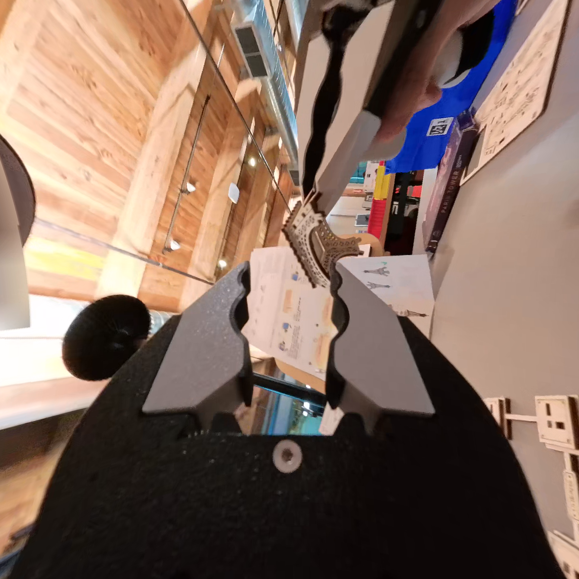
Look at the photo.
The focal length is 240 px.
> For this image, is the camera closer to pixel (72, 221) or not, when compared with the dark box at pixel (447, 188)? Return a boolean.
false
